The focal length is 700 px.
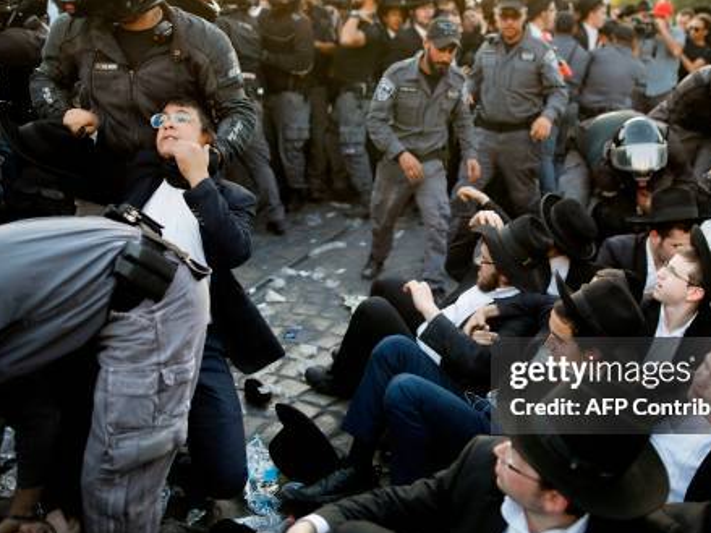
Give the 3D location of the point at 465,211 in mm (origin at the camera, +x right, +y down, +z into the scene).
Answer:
(989, -493, 6205)

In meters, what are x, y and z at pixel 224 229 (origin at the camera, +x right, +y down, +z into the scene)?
(-0.55, -0.16, 3.00)

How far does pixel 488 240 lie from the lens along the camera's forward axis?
11.8ft

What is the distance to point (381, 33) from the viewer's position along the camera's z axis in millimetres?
7805

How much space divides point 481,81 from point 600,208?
7.42 ft

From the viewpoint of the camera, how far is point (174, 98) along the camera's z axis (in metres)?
3.56

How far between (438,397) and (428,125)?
320 centimetres

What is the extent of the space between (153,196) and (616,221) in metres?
3.01

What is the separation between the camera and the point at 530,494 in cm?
195

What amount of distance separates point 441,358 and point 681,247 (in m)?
1.50

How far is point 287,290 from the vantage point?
18.6 ft

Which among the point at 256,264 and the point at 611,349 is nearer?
the point at 611,349

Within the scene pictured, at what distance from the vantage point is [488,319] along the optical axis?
3.50 m

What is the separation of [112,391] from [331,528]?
0.83 metres

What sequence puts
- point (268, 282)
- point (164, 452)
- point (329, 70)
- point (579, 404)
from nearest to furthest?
1. point (579, 404)
2. point (164, 452)
3. point (268, 282)
4. point (329, 70)

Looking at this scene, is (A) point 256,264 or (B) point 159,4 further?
(A) point 256,264

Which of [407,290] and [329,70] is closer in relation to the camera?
[407,290]

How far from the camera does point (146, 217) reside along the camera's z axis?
107 inches

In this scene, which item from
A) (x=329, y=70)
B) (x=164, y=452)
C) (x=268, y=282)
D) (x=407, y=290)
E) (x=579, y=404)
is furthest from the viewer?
(x=329, y=70)

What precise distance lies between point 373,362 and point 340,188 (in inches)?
196

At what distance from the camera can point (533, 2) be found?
29.4 feet

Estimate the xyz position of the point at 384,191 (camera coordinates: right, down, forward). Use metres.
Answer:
(0.24, -0.62, 5.77)

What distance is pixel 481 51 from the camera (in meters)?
6.57
